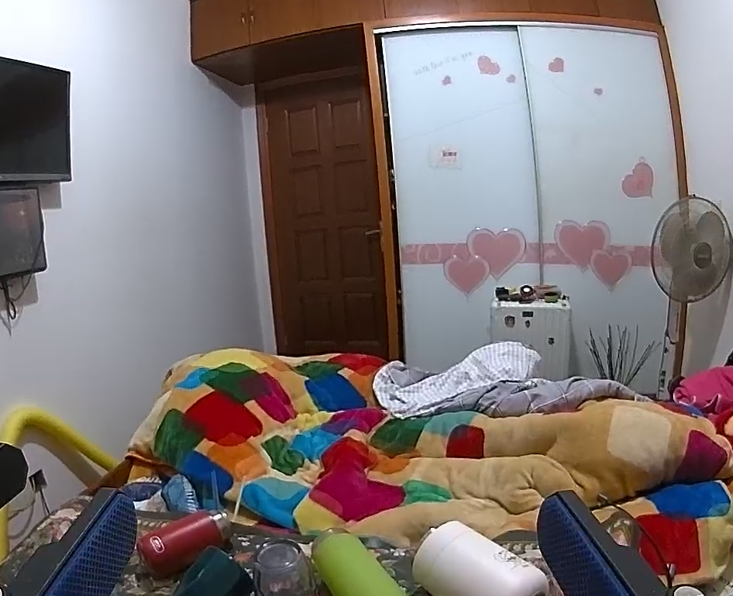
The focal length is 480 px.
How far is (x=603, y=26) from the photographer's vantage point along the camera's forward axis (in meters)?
1.920

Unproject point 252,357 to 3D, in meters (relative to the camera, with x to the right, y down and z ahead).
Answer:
(-0.311, 0.161, 1.284)

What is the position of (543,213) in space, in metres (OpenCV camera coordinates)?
(0.848, -0.421, 2.175)

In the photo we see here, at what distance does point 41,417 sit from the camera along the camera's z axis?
1271mm

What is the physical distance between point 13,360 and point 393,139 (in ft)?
6.272

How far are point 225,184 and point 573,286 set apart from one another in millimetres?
2066

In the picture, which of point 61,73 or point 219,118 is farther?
point 219,118

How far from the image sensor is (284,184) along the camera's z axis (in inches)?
120.86

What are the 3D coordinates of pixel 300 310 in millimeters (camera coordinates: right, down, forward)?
(-442, 81, 3188)

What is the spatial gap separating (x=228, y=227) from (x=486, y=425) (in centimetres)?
231.1

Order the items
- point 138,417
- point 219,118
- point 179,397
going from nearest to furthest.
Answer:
point 179,397
point 138,417
point 219,118

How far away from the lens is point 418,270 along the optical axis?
2369 mm

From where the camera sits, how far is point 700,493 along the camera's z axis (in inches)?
24.74

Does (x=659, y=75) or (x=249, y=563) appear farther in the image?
(x=659, y=75)

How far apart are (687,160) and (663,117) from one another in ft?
0.793

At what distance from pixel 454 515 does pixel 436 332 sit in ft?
5.527

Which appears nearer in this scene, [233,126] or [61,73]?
[61,73]

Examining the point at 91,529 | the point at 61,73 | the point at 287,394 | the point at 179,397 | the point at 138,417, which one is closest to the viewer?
the point at 91,529

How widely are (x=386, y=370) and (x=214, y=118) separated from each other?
6.861 ft

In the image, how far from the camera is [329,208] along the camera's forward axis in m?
3.025

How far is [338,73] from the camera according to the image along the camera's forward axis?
2.871 metres

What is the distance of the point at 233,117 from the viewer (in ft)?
9.524

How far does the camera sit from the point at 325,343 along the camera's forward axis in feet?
10.453
